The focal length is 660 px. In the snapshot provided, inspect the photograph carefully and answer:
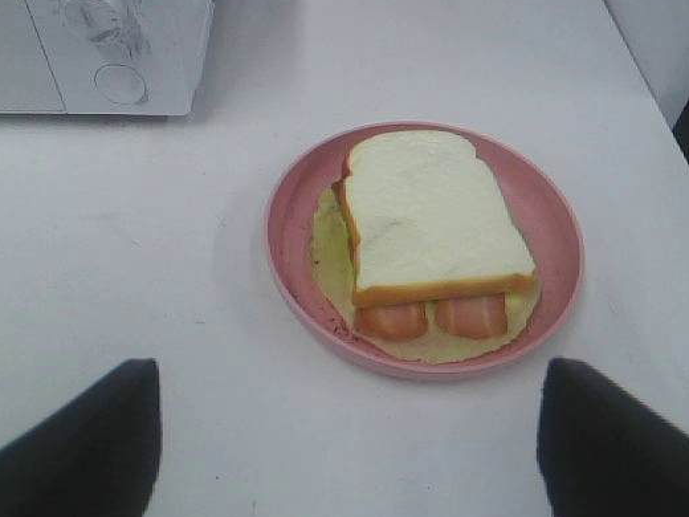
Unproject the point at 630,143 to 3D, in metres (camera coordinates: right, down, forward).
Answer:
(0.230, -0.092, 0.530)

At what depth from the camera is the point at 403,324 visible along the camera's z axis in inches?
15.10

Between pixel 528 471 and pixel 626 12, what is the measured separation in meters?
0.471

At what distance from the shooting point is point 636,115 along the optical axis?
21.70 inches

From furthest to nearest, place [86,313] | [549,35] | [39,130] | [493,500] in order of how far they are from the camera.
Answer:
[549,35] → [39,130] → [86,313] → [493,500]

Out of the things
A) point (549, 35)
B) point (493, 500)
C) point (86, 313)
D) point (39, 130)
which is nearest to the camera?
point (493, 500)

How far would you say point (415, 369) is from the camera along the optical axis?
1.223 feet

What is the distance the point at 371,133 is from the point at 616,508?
413 mm

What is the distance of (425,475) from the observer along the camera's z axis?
35.7 cm

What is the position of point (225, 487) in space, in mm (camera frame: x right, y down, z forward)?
(-61, 118, 351)

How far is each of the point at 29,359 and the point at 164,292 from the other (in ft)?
0.278

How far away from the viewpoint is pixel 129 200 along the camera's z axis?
0.475 meters

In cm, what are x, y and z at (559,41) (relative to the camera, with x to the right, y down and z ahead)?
(20.3, -20.4, 61.7)

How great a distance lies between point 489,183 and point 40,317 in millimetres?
292

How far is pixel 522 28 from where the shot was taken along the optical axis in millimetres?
629

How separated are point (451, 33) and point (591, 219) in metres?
0.245

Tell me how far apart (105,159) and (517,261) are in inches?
12.34

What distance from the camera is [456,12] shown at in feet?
2.103

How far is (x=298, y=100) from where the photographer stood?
1.810ft

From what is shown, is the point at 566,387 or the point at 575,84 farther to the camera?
the point at 575,84

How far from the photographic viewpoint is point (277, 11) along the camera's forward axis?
0.632 metres

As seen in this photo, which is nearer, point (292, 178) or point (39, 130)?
point (292, 178)
